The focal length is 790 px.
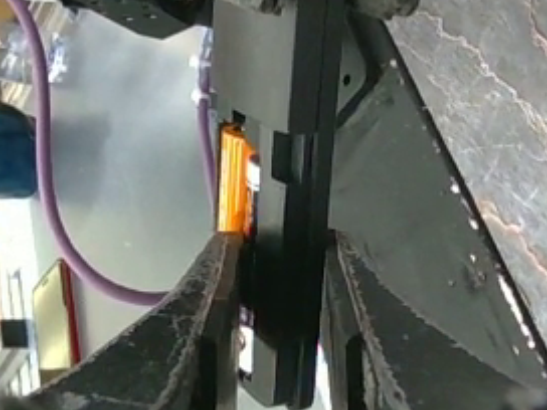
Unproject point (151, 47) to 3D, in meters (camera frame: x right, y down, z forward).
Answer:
(-0.094, -0.122, 0.603)

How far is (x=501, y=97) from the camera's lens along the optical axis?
32.8 centimetres

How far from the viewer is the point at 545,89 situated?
31.0 centimetres

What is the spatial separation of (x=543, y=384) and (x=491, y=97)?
27.0cm

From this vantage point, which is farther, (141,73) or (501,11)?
(141,73)

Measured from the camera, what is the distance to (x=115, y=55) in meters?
0.660

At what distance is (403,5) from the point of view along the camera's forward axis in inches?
4.46

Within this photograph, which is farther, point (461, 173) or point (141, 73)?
point (141, 73)

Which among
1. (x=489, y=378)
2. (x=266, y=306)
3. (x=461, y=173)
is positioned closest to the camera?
(x=489, y=378)

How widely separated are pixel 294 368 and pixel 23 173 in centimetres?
65.8

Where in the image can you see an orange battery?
(236, 183)

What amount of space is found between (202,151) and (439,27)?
201mm

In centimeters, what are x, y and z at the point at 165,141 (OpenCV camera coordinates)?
(-7.8, -4.7, 57.0)

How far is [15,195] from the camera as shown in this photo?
0.772 m

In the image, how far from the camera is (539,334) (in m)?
0.307

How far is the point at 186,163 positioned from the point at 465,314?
26.5 cm

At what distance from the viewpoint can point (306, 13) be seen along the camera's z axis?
0.116 meters

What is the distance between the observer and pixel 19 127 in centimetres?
74.1
